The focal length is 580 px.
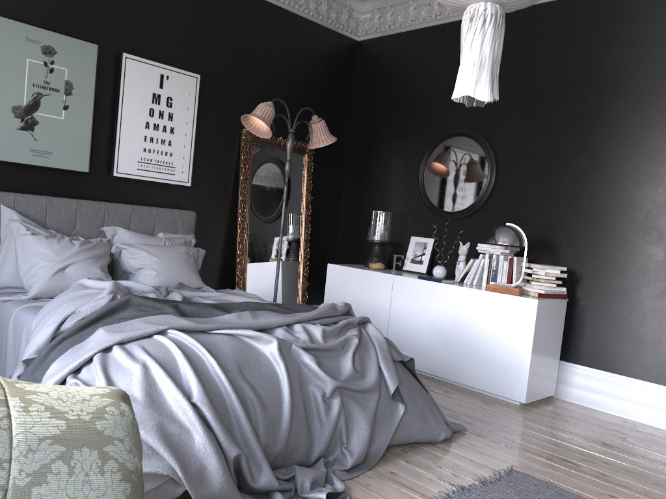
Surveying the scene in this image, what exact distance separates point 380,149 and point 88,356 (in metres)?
4.63

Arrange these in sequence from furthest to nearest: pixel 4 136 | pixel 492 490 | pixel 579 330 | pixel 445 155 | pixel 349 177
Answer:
pixel 349 177 → pixel 445 155 → pixel 579 330 → pixel 4 136 → pixel 492 490

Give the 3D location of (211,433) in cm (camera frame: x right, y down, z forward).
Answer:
(-52, 74, 248)

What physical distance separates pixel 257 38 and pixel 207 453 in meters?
4.65

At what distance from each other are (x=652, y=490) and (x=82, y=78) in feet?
16.3

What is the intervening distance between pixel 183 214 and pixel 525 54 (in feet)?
11.6

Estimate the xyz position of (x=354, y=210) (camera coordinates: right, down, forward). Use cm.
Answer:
(26, -60, 688)

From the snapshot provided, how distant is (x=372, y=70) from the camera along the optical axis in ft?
22.1

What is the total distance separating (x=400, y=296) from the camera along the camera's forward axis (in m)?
5.52

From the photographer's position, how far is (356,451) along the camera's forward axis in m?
3.10

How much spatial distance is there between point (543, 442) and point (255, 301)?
7.13 feet

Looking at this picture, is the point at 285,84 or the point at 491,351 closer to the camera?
the point at 491,351

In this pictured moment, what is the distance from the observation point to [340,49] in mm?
6723

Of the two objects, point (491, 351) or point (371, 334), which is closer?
point (371, 334)

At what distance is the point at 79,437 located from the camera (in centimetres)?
97

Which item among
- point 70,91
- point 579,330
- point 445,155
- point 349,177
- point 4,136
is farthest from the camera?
point 349,177

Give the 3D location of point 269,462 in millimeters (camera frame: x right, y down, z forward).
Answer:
(-308, 983, 2805)

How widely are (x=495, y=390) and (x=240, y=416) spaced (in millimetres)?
2806

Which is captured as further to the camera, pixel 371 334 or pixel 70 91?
pixel 70 91

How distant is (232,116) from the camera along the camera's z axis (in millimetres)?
5802

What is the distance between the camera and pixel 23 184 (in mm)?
4532

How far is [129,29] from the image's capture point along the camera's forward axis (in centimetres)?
497

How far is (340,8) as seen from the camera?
21.6 feet
